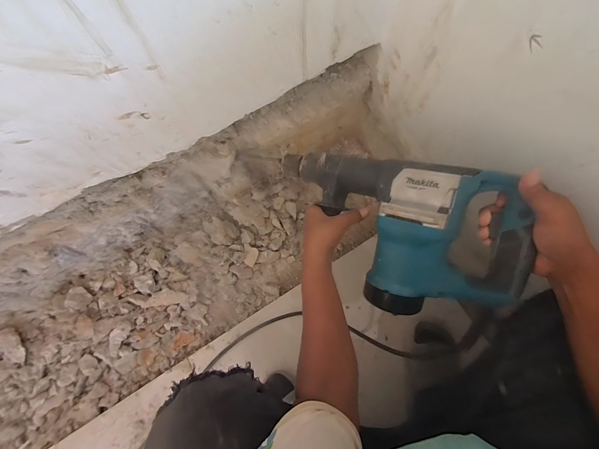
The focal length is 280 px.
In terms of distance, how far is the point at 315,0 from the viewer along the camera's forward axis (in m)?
0.368

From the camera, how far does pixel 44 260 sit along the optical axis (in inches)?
22.08

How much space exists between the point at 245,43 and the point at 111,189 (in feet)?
1.129

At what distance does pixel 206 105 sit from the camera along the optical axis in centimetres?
42.6

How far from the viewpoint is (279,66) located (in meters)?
0.438

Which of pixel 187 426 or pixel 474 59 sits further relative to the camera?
pixel 474 59

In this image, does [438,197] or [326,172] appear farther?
[326,172]

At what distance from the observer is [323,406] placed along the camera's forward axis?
0.320m

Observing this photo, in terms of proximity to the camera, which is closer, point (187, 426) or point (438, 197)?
point (187, 426)

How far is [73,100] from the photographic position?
318 mm

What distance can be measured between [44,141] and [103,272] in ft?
1.504

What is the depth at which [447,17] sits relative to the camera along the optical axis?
38.1 centimetres

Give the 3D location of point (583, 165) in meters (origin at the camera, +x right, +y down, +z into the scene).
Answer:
(0.336, -0.070, 0.330)

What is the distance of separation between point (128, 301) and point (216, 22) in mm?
620

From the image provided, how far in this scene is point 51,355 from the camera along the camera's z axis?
64.3 cm

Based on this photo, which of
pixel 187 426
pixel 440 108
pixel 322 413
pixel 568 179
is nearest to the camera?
pixel 187 426

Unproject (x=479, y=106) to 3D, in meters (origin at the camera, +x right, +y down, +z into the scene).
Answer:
(0.264, -0.174, 0.408)

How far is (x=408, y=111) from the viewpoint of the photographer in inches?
21.39

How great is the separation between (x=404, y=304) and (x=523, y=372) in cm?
15.9

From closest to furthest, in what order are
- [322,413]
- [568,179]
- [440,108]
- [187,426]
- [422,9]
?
[187,426] < [322,413] < [568,179] < [422,9] < [440,108]

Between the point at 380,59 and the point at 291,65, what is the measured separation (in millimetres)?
193

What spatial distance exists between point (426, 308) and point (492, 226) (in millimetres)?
342

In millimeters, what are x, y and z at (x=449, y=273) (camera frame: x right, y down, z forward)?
(205, 67, 381)
